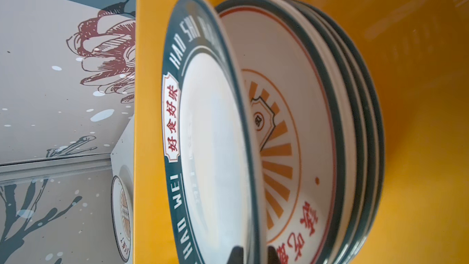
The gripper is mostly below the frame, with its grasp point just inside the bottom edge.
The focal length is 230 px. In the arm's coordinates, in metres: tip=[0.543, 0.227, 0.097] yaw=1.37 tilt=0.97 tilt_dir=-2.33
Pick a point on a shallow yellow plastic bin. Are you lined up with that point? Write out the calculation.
Shallow yellow plastic bin: pixel (457, 5)
Where the gripper would land, going straight down: (300, 233)
Error right in the image ≈ 0.052 m
Error up in the image ≈ 0.097 m
Image right, in the arm's axes = (cos(yaw), sin(yaw)) = (cos(1.37), sin(1.37)) = (0.199, 0.980)
Image up, in the arm's axes = (-sin(yaw), cos(yaw)) = (-0.980, 0.199)
Move = error right * image right + error up * image up = 0.052 * (0.199, 0.980) + 0.097 * (-0.980, 0.199) = (-0.085, 0.070) m
New position = tip + move = (0.543, 0.227) + (-0.085, 0.070) = (0.458, 0.297) m
Distance to move = sqrt((-0.085)^2 + 0.070^2) = 0.110 m
Lined up (within 0.02 m)? 0.110 >= 0.02, so no
